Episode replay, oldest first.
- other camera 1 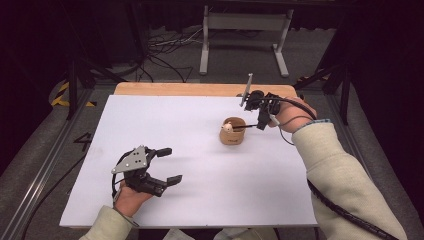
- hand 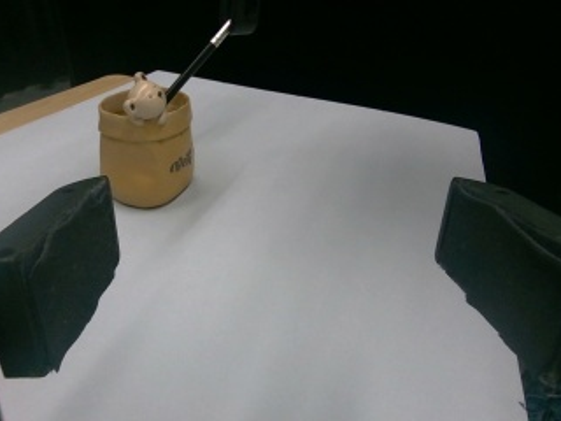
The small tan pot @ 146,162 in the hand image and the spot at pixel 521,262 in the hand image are 26.5cm apart.
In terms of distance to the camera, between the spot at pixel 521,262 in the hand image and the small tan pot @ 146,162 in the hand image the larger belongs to the small tan pot @ 146,162 in the hand image.
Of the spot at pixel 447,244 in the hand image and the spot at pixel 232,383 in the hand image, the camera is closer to the spot at pixel 447,244 in the hand image.
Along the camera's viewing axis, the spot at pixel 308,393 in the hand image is 19.7cm out.
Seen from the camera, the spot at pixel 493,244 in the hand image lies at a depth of 8.3cm.
